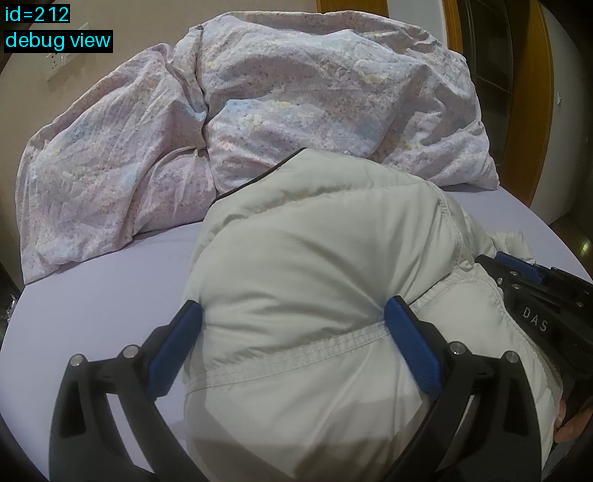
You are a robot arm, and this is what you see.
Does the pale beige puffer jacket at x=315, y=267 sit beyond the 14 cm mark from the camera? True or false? false
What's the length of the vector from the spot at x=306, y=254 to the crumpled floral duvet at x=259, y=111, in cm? 26.7 cm
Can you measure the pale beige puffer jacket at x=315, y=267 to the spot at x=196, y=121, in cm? 31.7 cm
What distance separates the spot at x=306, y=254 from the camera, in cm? 10.3 cm
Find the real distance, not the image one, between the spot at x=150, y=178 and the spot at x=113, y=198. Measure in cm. 7.1 cm
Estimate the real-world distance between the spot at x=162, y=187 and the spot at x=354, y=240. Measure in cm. 29.2 cm
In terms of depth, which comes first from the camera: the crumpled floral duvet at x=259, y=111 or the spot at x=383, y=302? the spot at x=383, y=302
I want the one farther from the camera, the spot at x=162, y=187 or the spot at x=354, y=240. the spot at x=162, y=187
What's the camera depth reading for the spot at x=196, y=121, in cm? 29.2 cm
